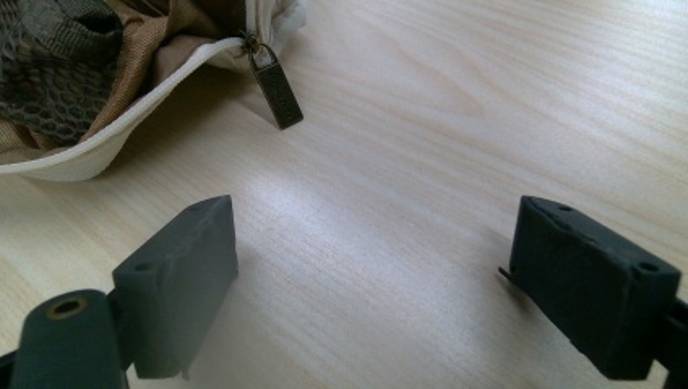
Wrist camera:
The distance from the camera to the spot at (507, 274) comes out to 10.6 centimetres.
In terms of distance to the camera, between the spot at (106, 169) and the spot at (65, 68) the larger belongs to the spot at (106, 169).
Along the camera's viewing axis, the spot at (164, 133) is 13.3 centimetres out.
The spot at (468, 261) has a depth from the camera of 11.0 centimetres.
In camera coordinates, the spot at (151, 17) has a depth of 10.1 centimetres.
